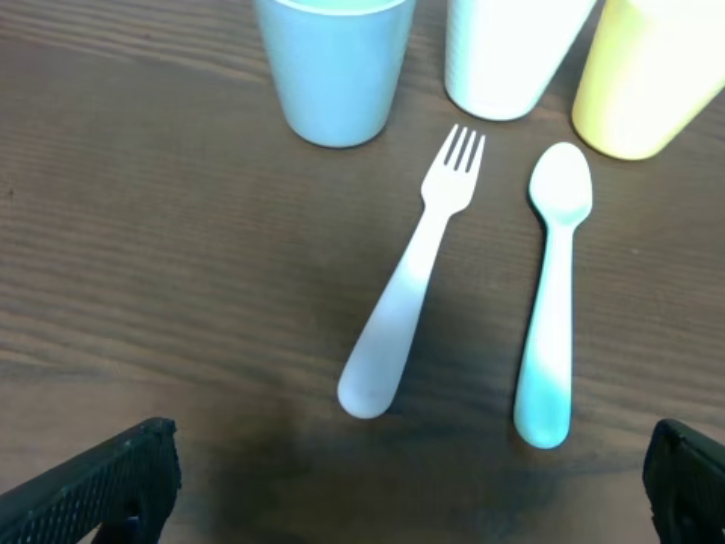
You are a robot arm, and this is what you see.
If I put my fingers on the right side of the spoon at <561, 188>, from the camera's view, are they between the spoon at <561, 188> and the fork at <369, 380>?
=> no
With image x growing to the right, if the target is the spoon at <561, 188> and the gripper is at the blue cup at <336, 40>, is the error (target x minus gripper x) negative or positive?
=> positive
